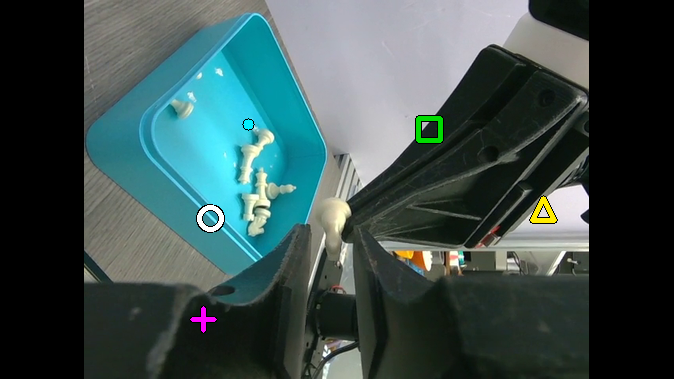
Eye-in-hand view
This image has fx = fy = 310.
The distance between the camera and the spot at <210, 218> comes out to 0.22 m.
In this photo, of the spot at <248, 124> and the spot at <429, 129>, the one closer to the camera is the spot at <429, 129>.
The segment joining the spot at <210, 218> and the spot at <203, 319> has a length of 0.20 m.
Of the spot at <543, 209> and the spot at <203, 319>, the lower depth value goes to the spot at <203, 319>.
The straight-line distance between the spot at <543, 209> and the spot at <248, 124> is 0.60 m.
